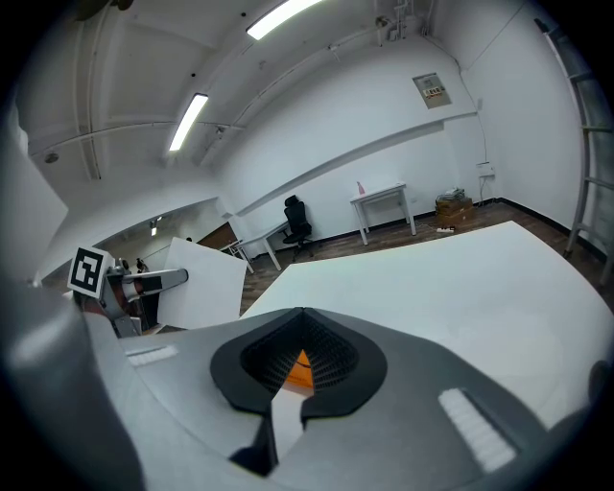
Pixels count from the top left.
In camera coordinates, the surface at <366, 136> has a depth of 168 cm.
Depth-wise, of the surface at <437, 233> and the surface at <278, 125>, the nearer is the surface at <437, 233>.
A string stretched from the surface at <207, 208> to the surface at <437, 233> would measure 482 cm.
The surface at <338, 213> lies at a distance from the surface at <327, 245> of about 59 cm.
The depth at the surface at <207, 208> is 346 cm.
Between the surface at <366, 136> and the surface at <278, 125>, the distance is 142 cm.
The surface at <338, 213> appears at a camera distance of 240 cm.
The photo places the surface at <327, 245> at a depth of 257 cm.
